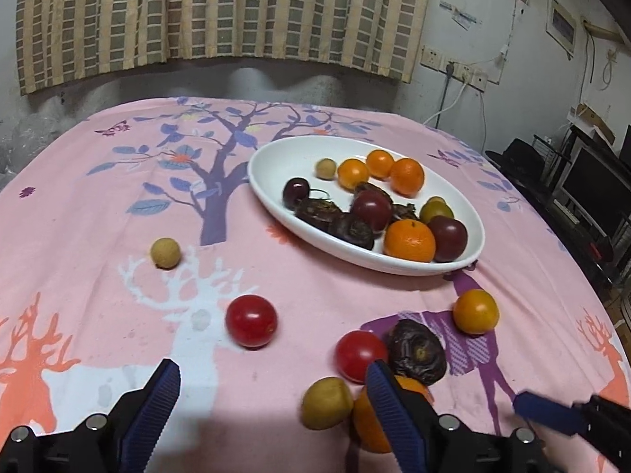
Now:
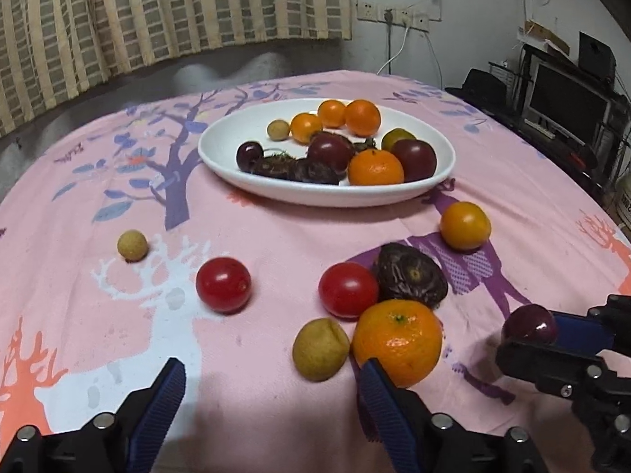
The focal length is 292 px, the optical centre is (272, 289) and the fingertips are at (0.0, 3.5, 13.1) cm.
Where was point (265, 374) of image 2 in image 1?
[272, 412]
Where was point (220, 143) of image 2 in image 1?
[269, 169]
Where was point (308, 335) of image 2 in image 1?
[321, 392]
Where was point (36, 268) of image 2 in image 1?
[61, 243]
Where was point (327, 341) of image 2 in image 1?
[336, 400]
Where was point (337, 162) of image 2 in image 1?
[376, 221]
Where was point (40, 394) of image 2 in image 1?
[47, 376]
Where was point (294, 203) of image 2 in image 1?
[330, 254]
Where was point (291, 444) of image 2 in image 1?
out of view
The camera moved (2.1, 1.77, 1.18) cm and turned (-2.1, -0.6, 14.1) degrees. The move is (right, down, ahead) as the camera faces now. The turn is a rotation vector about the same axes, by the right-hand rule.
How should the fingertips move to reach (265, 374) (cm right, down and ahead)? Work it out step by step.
Same point in image 1: (272, 412)
Lens distortion: too large to triangulate
Depth by eye: about 14.0 cm
Right of the camera = (x - centre x) * depth / focal length = (265 - 272) * 14.0 / 292 = -0.3 cm
Down from the camera = (y - centre y) * depth / focal length = (374 - 289) * 14.0 / 292 = 4.1 cm
From the fingertips = (right, down, depth) - fingertips = (-0.3, 4.1, 14.0) - (0.0, 3.5, 13.1) = (-0.3, 0.6, 0.9) cm
If I closed now, would that point be between the fingertips? maybe
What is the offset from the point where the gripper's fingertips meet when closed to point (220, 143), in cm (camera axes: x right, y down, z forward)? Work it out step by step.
Same point in image 1: (269, 169)
Lens distortion: too large to triangulate
Depth by eye: about 27.7 cm
Right of the camera: about -5.5 cm
Down from the camera: about -15.4 cm
From the fingertips = (right, down, depth) - fingertips = (-5.5, -15.4, 27.7) - (0.0, 3.5, 13.1) = (-5.5, -18.9, 14.6) cm
If I closed now, would that point be between the fingertips? no
